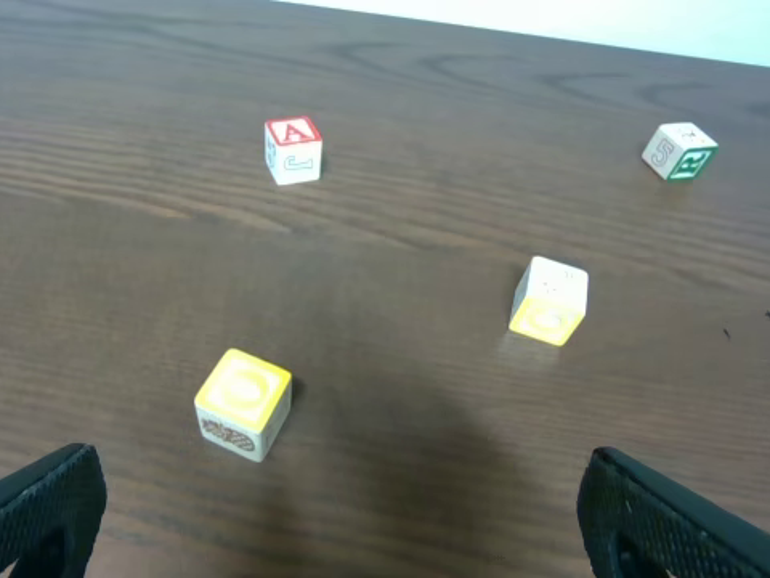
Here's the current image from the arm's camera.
Could a small rightward step, from the camera's view, help line the gripper up with the green-marked white block at pixel x=680, y=151? Answer in JSON.
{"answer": "yes"}
Pushing the cream block at pixel x=551, y=301 over toward the green-marked white block at pixel x=680, y=151: left or right, camera view? Answer in JSON.
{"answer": "right"}
Would the left-right distance between the yellow block at pixel x=244, y=403 and the cream block at pixel x=551, y=301 start shrinking if the yellow block at pixel x=244, y=403 rolled toward the right of the picture? Answer in JSON.
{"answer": "yes"}
